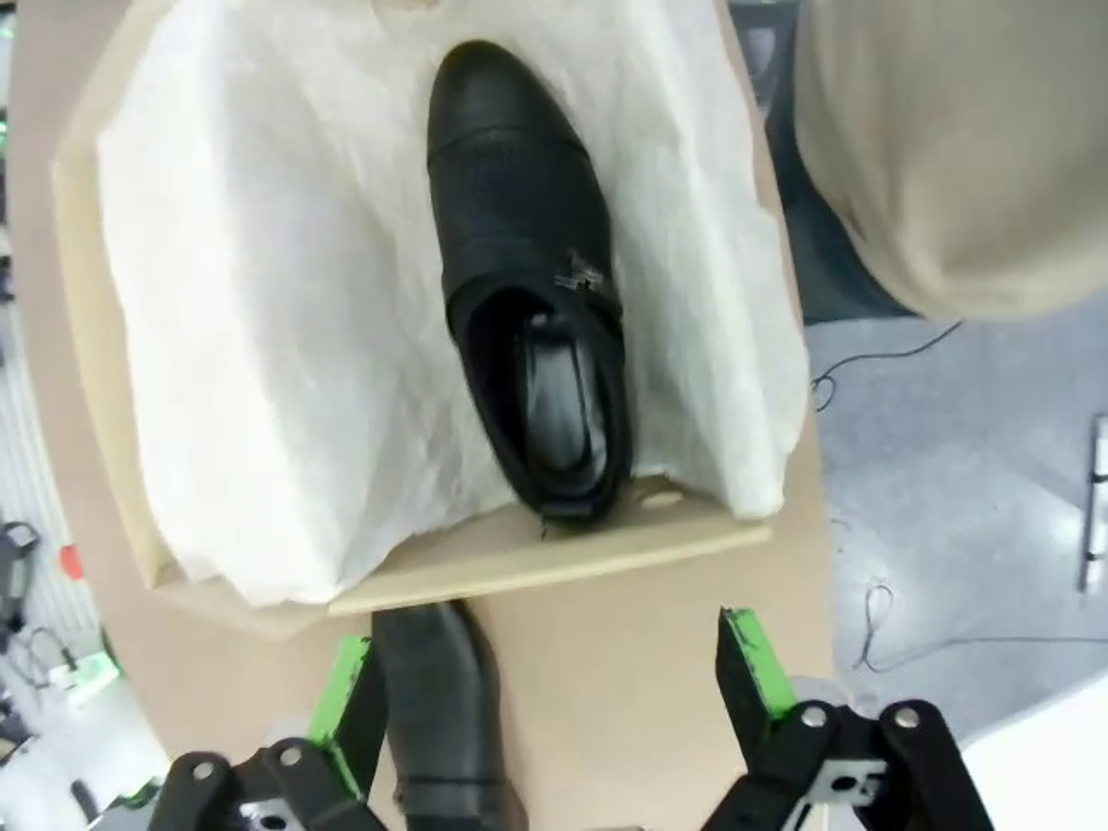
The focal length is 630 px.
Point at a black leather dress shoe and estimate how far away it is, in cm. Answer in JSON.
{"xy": [521, 212], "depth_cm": 28.4}
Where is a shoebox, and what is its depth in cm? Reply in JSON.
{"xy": [497, 553], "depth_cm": 30.3}
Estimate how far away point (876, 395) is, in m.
1.21
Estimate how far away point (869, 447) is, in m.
1.23
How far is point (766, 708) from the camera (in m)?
0.10
